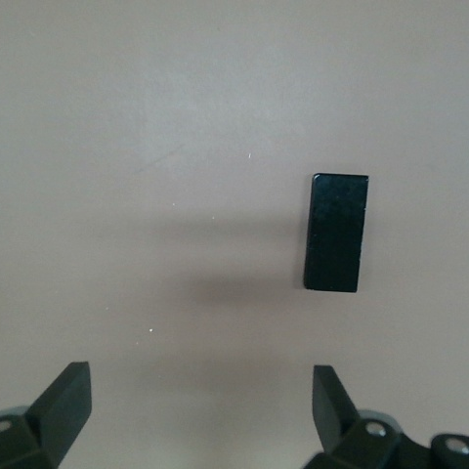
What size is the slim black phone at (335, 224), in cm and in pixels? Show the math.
Actual size: about 15.8 cm
Edges: (329, 291), (341, 174)
Size in the image = sqrt((341 - 329)^2 + (291 - 174)^2) = 118 px
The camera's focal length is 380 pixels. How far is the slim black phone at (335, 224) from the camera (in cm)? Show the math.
Depth = focal length * actual size / size in the image = 380 * 15.8 / 118 = 50.9 cm
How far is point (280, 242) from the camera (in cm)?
51.2
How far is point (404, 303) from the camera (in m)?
0.526
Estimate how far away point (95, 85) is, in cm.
47.5
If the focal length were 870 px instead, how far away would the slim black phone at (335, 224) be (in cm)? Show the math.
Depth = focal length * actual size / size in the image = 870 * 15.8 / 118 = 116.5 cm
